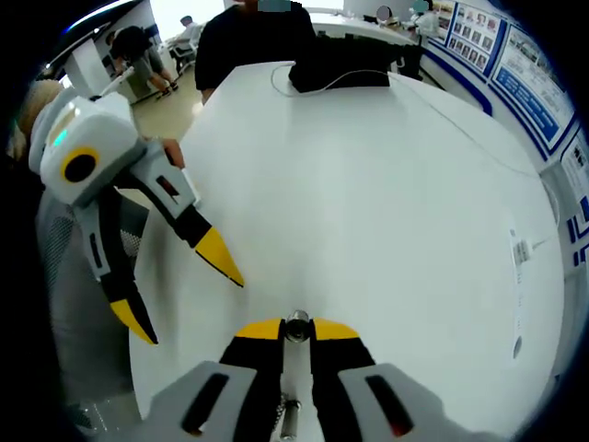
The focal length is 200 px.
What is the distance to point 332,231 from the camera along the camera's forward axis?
0.637 feet

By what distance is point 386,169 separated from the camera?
0.737 feet

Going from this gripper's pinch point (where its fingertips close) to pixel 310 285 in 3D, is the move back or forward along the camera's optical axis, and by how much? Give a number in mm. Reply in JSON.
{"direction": "forward", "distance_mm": 49}

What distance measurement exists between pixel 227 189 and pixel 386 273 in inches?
7.81

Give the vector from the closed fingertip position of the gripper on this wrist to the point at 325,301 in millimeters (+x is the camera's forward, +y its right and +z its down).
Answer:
(43, 22, 6)

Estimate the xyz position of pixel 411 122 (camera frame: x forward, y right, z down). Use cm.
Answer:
(26.9, 20.7, -18.9)

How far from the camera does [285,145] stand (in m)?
0.243

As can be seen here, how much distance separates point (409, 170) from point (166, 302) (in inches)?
13.43

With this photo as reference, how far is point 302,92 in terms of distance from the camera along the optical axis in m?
0.301

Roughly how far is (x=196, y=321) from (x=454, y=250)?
0.990 ft

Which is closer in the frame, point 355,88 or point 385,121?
point 385,121

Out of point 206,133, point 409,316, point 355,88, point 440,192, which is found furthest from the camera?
point 355,88

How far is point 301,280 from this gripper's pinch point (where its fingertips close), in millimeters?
52

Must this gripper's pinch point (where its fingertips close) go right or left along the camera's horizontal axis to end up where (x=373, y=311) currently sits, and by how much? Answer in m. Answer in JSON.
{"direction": "right", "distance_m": 0.068}

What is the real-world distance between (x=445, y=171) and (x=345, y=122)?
6.95 inches

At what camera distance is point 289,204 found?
0.680 ft

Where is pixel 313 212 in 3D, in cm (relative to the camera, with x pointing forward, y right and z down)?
(20.3, 1.7, -1.6)

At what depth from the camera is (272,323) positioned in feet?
0.308

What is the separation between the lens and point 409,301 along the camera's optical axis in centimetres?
16.3

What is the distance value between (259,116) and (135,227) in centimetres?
25.4

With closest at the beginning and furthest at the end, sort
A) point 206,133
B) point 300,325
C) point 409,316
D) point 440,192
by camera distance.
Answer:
point 300,325, point 409,316, point 440,192, point 206,133

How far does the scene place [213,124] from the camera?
0.894 feet

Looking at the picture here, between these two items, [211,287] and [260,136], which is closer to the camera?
[211,287]

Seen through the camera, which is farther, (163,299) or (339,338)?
(163,299)

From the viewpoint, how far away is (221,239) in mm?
133

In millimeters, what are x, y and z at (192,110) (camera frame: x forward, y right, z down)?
(1508, -1073, -1206)

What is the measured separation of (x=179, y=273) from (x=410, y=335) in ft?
0.822
